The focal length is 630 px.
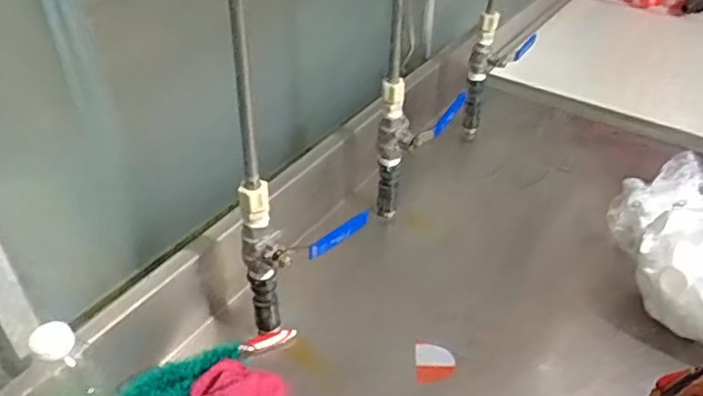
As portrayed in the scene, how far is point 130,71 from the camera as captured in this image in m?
1.052

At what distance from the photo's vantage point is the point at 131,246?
717mm

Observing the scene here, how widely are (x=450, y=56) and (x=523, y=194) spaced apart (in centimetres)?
24.7

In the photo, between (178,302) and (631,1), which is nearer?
(178,302)

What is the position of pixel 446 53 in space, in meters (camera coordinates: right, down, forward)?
(0.153, -0.233, 1.020)

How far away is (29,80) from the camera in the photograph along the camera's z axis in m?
0.555

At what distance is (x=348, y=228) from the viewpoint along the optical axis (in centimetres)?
65.4

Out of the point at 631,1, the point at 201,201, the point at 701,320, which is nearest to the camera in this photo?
the point at 701,320

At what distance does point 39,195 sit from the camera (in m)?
0.597

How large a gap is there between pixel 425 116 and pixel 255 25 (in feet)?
1.059

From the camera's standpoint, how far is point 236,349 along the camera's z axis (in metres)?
0.653

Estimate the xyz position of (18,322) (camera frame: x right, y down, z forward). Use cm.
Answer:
(-31.7, 11.8, 59.9)

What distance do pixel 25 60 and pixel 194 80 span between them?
52.1 cm

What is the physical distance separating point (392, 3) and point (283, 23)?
0.523 ft

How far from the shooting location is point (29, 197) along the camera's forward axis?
1.925 ft

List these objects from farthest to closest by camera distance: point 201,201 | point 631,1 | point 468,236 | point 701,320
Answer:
point 631,1 → point 201,201 → point 468,236 → point 701,320

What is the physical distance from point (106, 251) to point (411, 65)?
1.906 ft

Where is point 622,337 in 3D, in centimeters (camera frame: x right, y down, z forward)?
(30.6, 15.8, 71.5)

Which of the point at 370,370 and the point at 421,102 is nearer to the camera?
the point at 370,370

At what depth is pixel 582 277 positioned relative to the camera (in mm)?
759

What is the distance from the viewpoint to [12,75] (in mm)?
539

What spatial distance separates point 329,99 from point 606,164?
447mm

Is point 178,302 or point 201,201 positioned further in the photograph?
point 201,201
